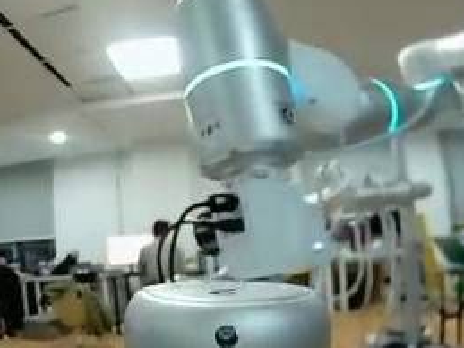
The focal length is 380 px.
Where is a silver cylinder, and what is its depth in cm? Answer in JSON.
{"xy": [235, 51], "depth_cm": 30.1}
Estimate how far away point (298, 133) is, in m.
0.316
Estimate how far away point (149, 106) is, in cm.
390.0
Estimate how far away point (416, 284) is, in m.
1.929
